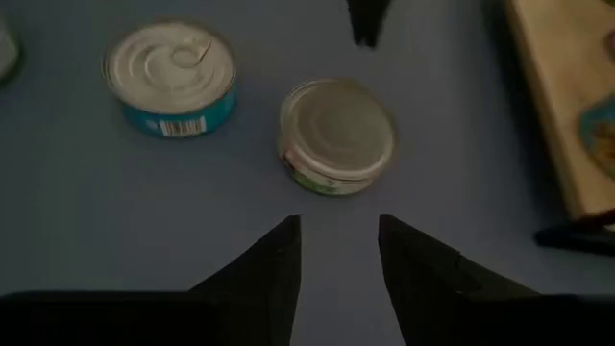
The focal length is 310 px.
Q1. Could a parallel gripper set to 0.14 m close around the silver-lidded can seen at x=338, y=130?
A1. Yes.

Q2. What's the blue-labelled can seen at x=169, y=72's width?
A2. Approximately 0.08 m.

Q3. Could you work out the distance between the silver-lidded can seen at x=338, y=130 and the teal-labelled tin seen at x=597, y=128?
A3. Approximately 0.20 m.

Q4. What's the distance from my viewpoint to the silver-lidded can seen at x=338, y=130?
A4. Approximately 0.22 m.

